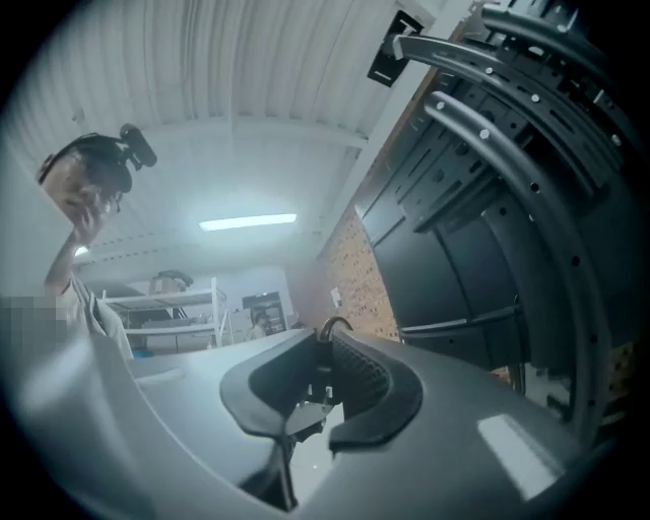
Is pixel x=455, y=305 located more distant from the camera compared to pixel x=373, y=188? (Y/N) N
Estimate how far from the lens pixel x=353, y=256 is. Tell me briefly. 189.0 centimetres, roughly.
I need the actual distance from pixel x=444, y=180 to pixel x=425, y=322, not the on-screen one. Tell me briefly. I'd say 36.1 centimetres.
